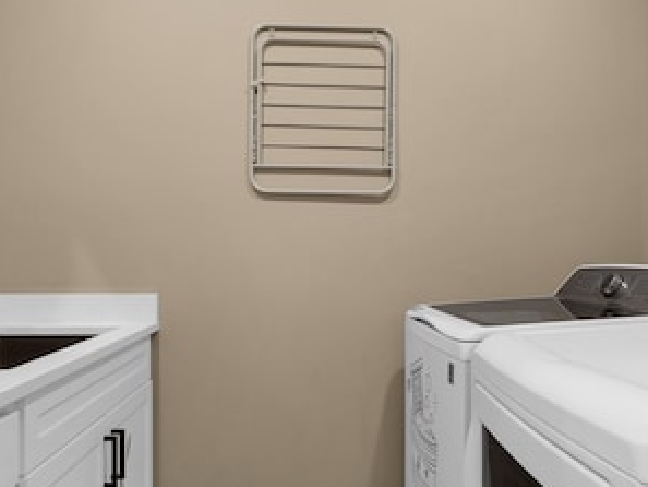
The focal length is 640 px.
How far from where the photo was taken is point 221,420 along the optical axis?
7.35 ft

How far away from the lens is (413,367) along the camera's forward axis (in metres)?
1.86

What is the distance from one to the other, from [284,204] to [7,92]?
1022 millimetres

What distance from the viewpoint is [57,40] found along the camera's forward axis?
2245 millimetres

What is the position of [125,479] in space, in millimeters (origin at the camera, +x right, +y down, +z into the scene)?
(-573, 684, 1833)

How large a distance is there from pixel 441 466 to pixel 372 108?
49.9 inches

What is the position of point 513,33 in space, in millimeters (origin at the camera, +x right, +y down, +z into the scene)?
(680, -744, 2320)

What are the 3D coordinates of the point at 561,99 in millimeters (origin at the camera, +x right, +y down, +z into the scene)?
(858, -514, 2328)

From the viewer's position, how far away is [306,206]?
2.26 m

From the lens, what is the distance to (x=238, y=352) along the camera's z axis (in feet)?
7.38

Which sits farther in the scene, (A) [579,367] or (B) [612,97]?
(B) [612,97]

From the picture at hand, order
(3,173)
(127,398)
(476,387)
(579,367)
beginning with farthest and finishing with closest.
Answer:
(3,173), (127,398), (476,387), (579,367)

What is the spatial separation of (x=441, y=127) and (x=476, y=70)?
9.4 inches

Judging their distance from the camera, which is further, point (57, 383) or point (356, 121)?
point (356, 121)

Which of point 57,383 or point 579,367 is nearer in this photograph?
point 579,367

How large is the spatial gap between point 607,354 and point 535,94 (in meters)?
1.54

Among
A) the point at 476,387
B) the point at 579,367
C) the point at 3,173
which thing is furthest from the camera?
the point at 3,173

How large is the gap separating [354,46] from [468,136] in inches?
20.1

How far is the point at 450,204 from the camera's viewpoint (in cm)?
229

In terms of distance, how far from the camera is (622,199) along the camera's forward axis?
2.33 m

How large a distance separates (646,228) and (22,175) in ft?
7.25

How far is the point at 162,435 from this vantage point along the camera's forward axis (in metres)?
2.23

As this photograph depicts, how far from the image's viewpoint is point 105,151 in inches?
88.3
